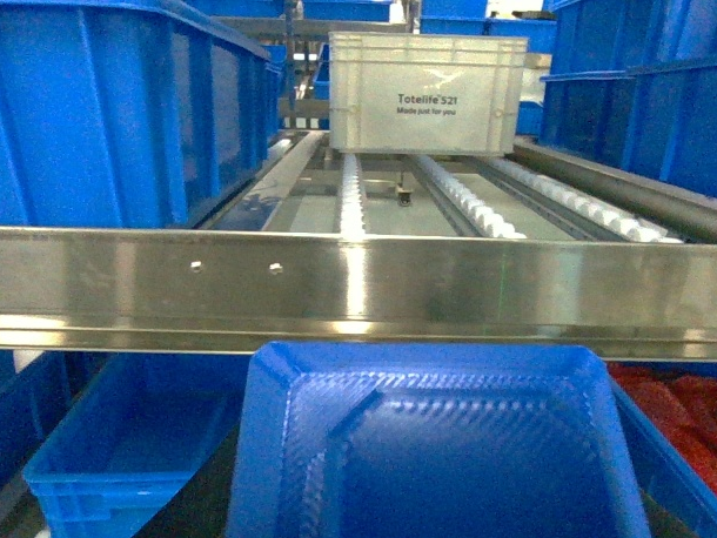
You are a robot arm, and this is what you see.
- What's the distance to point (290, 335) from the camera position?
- 35.8 cm
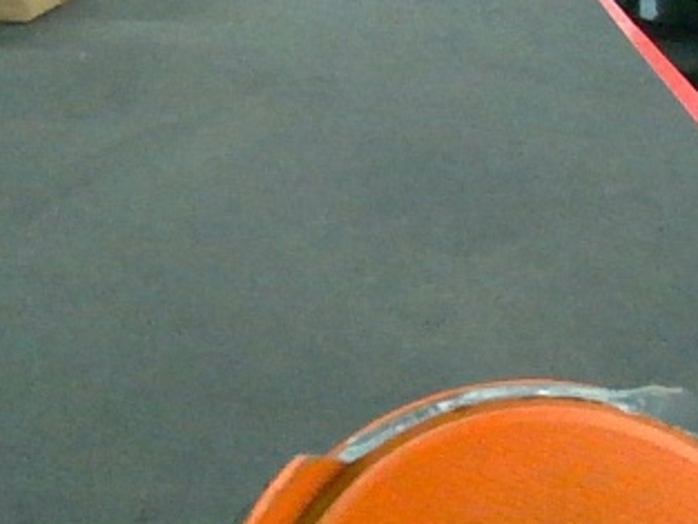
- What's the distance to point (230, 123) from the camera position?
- 85.1 cm
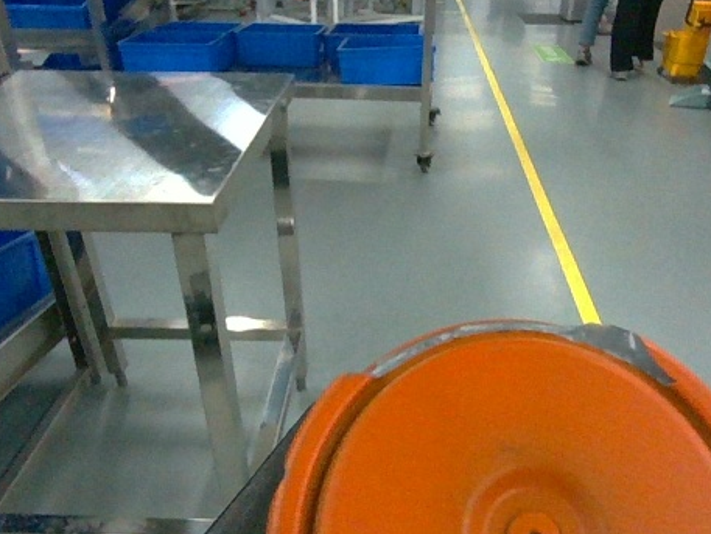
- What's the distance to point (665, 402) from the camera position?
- 6.7 cm
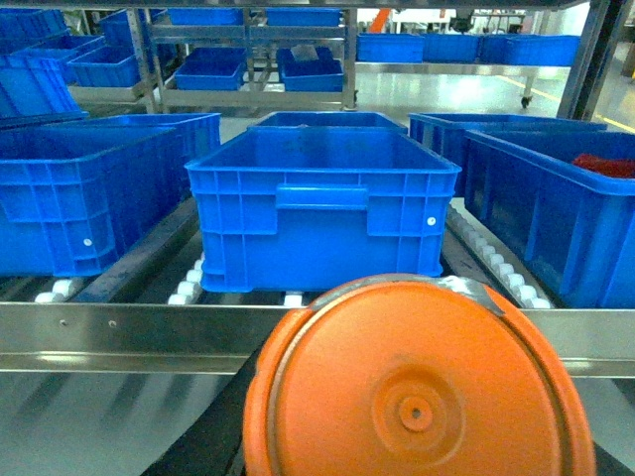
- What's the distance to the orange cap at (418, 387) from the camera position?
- 7.0 cm
